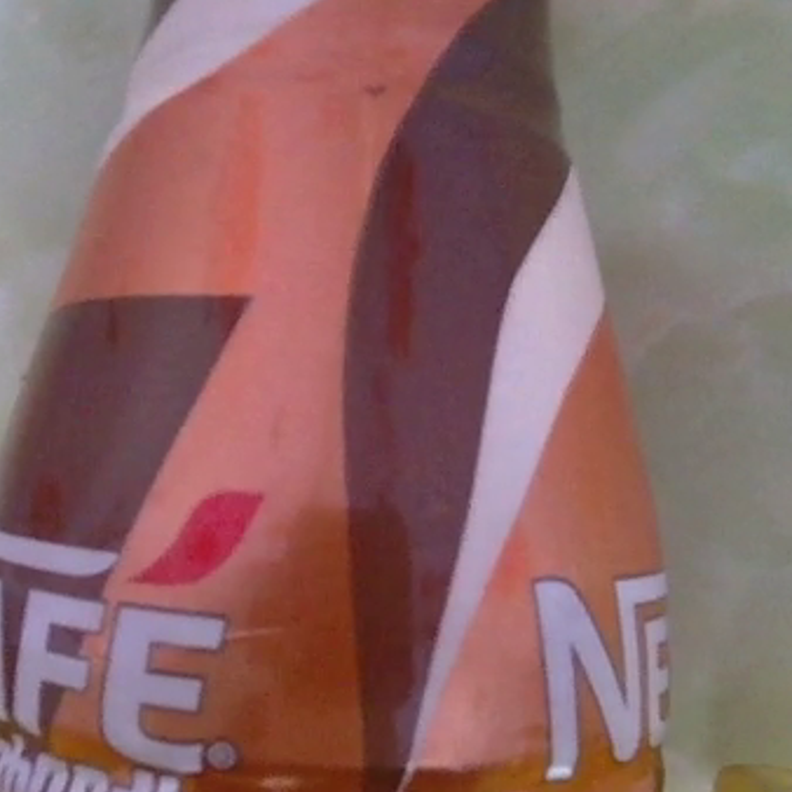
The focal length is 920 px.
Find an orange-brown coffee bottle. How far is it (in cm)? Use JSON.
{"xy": [319, 603], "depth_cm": 5.5}
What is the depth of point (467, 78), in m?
0.064
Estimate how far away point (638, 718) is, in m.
0.062
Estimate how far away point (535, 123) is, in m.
0.067
